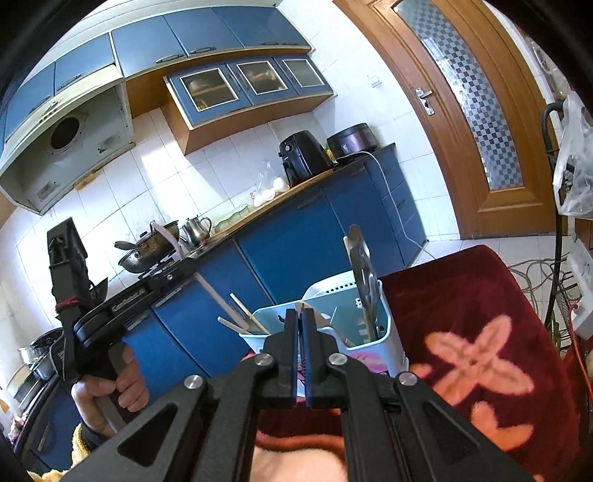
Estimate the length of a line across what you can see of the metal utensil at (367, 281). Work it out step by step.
Physical size ≈ 2.5 cm
Endpoints: (355, 284), (377, 279)
Apparent size = √((377 - 355)² + (284 - 279)²) = 23 px
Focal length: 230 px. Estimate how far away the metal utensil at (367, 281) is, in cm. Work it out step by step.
Depth = focal length · physical size / apparent size = 230 · 2.5 / 23 = 25.0 cm
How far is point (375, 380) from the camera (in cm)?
6.8
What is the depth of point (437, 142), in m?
1.054
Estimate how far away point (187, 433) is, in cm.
4.5
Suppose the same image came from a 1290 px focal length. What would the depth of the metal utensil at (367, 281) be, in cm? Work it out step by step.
Depth = focal length · physical size / apparent size = 1290 · 2.5 / 23 = 140.2 cm
